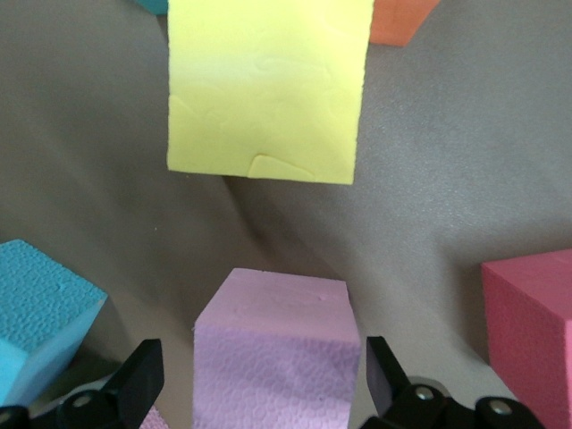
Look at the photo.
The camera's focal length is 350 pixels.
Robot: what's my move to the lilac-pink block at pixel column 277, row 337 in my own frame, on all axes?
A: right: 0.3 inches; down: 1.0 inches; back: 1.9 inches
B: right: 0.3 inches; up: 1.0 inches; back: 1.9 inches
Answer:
B
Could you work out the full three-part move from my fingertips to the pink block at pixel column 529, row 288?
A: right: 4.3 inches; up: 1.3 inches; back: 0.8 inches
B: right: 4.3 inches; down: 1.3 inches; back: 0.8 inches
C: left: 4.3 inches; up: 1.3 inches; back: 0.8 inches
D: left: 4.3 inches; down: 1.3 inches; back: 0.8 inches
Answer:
A
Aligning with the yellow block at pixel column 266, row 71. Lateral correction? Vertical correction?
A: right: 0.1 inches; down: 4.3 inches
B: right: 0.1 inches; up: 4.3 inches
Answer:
B
